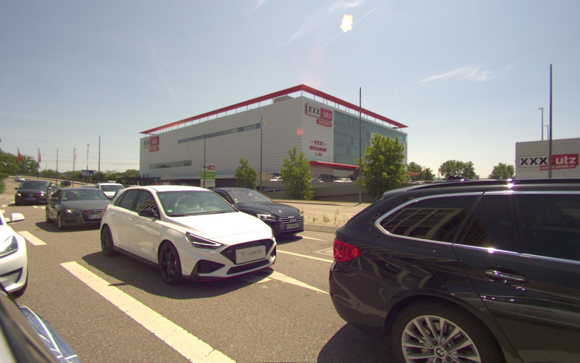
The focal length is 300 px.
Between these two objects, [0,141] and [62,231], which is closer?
[62,231]

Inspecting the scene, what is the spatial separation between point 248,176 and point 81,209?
4089cm

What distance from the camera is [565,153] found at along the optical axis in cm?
2765

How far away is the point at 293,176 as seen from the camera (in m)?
42.5

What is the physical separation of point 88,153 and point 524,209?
8765 centimetres

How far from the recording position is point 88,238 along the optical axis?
27.6ft

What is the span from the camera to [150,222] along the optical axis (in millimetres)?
4884

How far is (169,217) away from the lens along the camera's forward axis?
4701mm

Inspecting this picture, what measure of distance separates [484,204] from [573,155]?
3552cm

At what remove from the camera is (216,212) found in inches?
208

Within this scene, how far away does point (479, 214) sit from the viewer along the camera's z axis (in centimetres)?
204

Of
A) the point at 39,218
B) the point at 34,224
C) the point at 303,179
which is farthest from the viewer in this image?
the point at 303,179

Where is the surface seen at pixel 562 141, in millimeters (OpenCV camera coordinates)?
(25641, -3537, 27848)

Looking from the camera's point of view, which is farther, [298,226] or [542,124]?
[542,124]

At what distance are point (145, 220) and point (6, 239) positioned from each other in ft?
5.54

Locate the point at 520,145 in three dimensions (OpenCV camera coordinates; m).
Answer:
(23.51, -3.44, 30.12)

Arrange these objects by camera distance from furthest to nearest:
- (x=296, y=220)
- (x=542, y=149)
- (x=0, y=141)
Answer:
(x=0, y=141), (x=542, y=149), (x=296, y=220)

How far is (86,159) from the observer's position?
7333 centimetres

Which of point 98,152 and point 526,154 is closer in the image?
point 526,154

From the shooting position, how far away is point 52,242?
794 cm

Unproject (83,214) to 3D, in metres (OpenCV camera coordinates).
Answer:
(-6.60, 1.07, 9.86)

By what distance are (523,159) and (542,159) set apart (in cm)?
142

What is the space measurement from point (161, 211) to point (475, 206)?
4.35m
